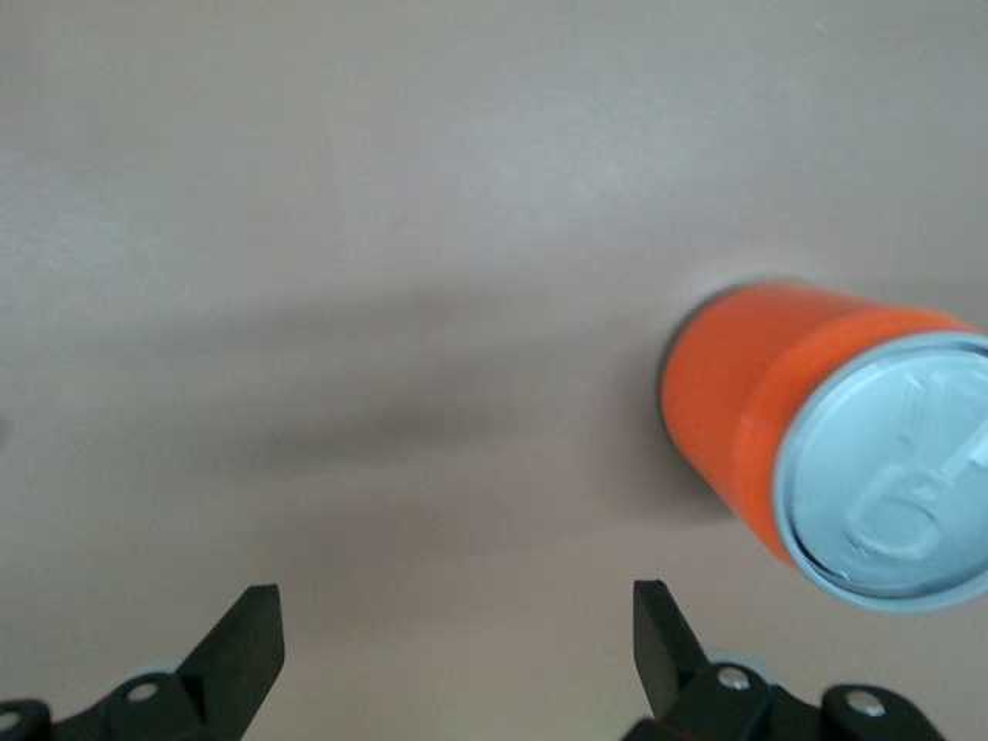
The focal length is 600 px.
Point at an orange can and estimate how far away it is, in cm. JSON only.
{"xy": [828, 409], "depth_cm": 34.8}
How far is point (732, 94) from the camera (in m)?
0.47
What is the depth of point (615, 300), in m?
0.51
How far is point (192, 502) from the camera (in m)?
0.55
